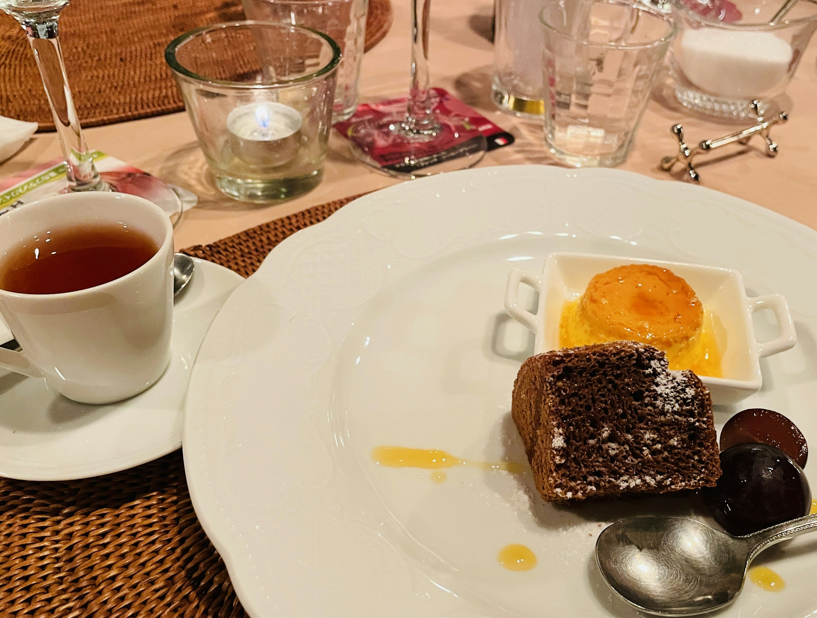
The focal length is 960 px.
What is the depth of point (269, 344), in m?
0.370
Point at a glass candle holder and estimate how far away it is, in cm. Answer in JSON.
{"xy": [258, 105], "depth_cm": 45.8}
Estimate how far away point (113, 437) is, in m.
0.344
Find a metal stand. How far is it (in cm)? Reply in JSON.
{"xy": [721, 141], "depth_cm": 49.7}
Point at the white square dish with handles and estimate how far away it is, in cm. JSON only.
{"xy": [703, 284], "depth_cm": 40.4}
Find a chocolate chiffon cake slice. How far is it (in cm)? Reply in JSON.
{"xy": [613, 422], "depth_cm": 33.9}
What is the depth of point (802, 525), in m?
0.320
